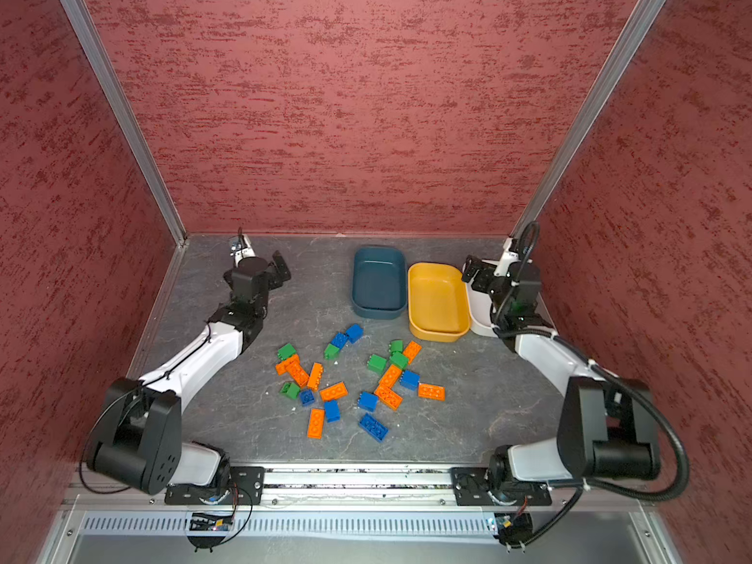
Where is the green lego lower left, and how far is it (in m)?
(291, 388), 0.870 m
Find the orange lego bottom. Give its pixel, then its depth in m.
(316, 420), 0.843 m
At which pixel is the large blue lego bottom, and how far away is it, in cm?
(368, 422), 84.6 cm
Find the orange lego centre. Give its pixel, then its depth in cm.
(329, 394), 88.3 cm
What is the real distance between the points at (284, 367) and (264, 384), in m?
0.067
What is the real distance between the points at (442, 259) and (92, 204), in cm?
100.1
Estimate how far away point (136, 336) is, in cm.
102.7
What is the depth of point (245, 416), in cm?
85.7
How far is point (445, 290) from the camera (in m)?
1.089
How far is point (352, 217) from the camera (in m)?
1.202
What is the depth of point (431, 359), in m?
0.954
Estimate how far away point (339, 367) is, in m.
0.936
